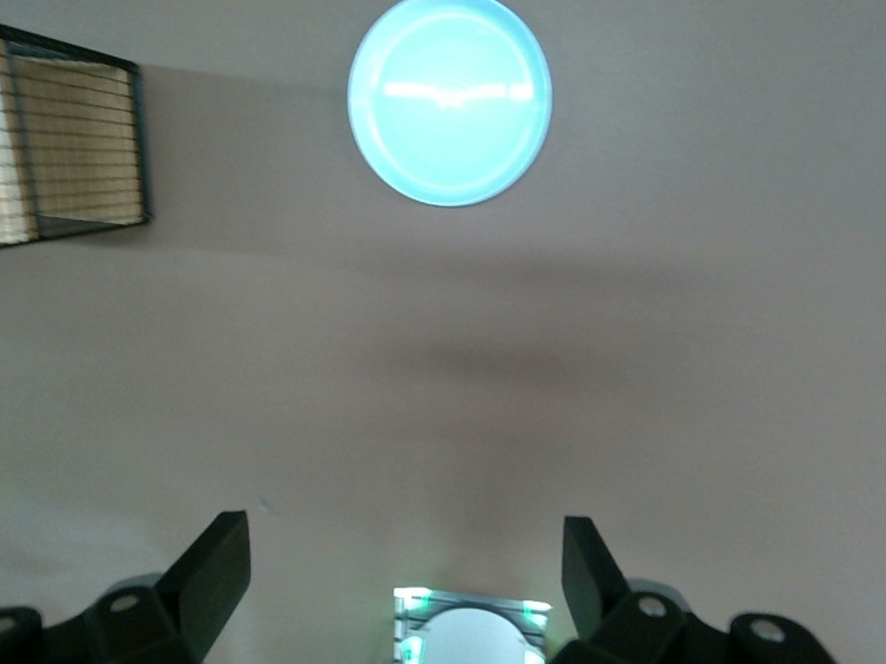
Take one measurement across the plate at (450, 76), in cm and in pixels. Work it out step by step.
Real size ≈ 18.9 cm
Edges: (348, 103), (551, 103)
Size in the image = 551 − 348 = 203 px
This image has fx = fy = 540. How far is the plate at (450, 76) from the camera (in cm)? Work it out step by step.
Distance from the camera = focal length × real size ÷ size in the image = 540 × 18.9 ÷ 203 = 50.3 cm
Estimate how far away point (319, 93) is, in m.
0.517
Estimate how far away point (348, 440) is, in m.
0.636
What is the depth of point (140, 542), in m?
0.725
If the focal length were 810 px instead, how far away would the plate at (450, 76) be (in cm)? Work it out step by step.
Distance from the camera = focal length × real size ÷ size in the image = 810 × 18.9 ÷ 203 = 75.4 cm
